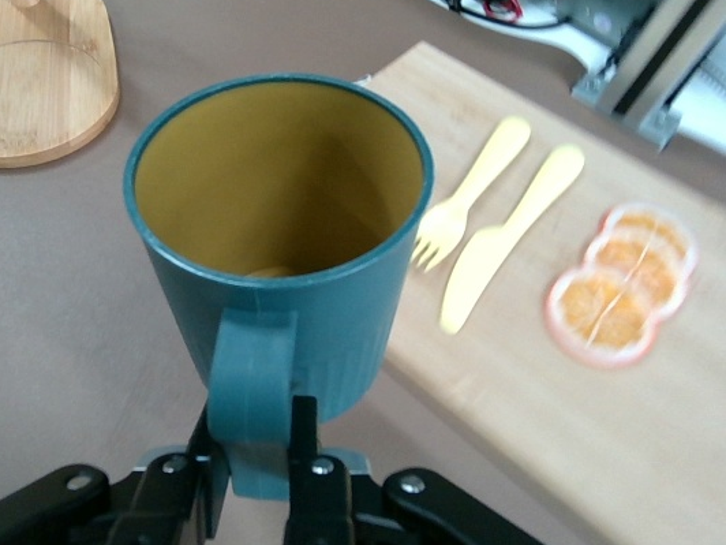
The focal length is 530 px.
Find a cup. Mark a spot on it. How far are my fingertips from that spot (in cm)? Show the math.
Where the fingertips would meet: at (260, 447), depth ≈ 16.4 cm
Cup: at (279, 190), depth ≈ 19.5 cm
Forward = object depth - fingertip depth = 19.5 - 16.4 = 3.1 cm
Right of the fingertips ≈ 0.5 cm
Down from the fingertips ≈ -8.3 cm
Straight-line distance = √(forward² + right² + down²) = √(3.1² + 0.5² + (-8.3)²) = 8.9 cm
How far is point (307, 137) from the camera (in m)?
0.180
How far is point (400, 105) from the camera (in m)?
0.390
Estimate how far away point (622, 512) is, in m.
0.246
